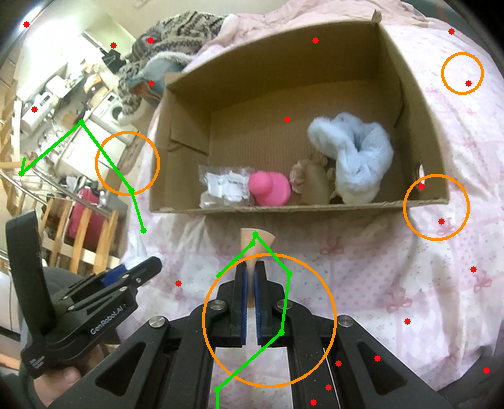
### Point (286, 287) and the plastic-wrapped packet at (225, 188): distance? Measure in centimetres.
13.0 cm

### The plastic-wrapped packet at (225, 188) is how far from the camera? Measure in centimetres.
22.2 cm

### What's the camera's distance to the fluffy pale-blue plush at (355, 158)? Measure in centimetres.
13.9 cm

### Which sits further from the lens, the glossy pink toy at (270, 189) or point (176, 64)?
point (176, 64)

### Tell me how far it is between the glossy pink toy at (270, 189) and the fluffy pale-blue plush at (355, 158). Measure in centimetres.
9.9 cm

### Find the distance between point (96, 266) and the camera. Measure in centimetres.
109.8 cm

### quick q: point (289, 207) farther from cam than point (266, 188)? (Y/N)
N

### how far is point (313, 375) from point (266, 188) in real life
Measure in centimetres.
18.4 cm

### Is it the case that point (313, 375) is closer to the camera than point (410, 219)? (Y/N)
Y

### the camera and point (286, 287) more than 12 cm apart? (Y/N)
Y

